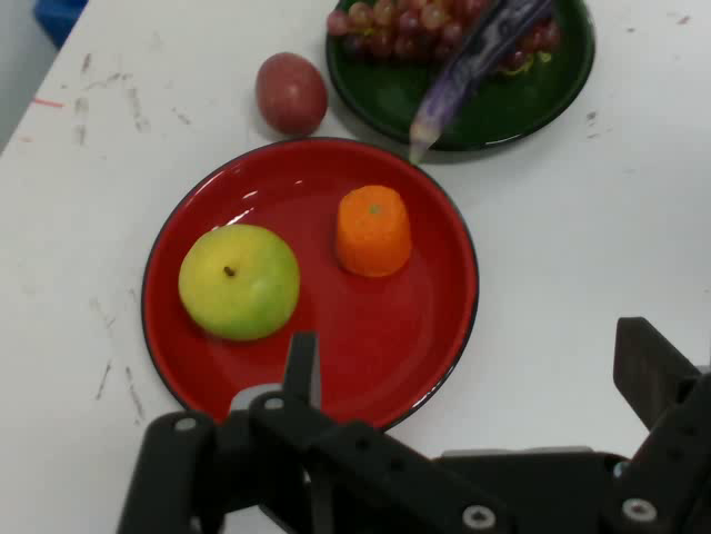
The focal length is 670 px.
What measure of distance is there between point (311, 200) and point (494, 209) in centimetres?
14.4

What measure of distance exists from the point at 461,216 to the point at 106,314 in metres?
0.28

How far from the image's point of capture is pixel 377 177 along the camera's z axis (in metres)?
0.52

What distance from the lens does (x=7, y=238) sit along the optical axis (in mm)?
554

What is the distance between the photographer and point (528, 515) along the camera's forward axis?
0.10 meters

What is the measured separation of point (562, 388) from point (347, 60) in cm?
32.0

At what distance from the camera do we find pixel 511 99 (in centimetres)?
55.6

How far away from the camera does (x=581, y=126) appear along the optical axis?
548 mm

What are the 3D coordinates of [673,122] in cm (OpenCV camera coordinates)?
(25.4, -11.4, 54.2)

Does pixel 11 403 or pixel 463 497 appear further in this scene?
pixel 11 403

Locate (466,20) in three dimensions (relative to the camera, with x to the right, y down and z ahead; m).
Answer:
(0.087, -0.195, 0.536)

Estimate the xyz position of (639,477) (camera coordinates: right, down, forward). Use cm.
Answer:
(4.2, 3.1, 10.0)

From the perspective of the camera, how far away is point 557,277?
0.50 m

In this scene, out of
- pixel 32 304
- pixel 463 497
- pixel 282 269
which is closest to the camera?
pixel 463 497

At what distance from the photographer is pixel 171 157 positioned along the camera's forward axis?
57.4 cm

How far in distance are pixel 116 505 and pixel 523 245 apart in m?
0.34

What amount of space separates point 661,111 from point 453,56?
0.607 feet

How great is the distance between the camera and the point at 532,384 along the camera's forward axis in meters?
0.47

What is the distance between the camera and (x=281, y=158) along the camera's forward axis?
527 millimetres

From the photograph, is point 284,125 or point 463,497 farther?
point 284,125

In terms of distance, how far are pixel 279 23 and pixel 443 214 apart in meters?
0.27

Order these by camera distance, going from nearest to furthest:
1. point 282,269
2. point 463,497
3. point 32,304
point 463,497, point 282,269, point 32,304

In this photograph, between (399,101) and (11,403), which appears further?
(399,101)
